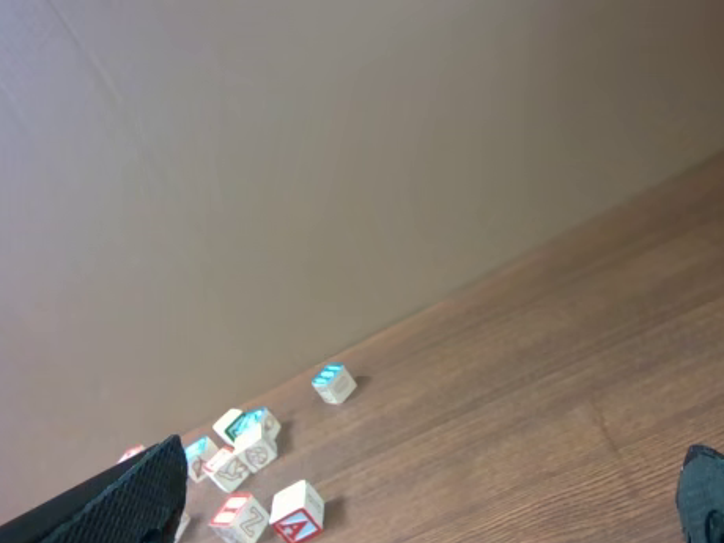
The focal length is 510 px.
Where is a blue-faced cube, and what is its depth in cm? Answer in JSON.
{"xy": [334, 384], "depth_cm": 54.0}
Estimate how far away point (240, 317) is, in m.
0.633
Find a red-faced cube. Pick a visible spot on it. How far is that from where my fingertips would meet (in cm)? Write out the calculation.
Where the fingertips would meet: pixel (431, 469), depth ≈ 9.5 cm
Red-faced cube: pixel (299, 506), depth ≈ 37.7 cm
Ahead = object depth - fingertip depth = 37.7 - 9.5 = 28.2 cm
Right of the fingertips ≈ -9.8 cm
Down from the fingertips ≈ 13.1 cm
Total distance = √(ahead² + right² + down²) = √(28.2² + (-9.8)² + 13.1²) = 32.6 cm
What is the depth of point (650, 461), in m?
0.298
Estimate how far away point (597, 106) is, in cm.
57.4
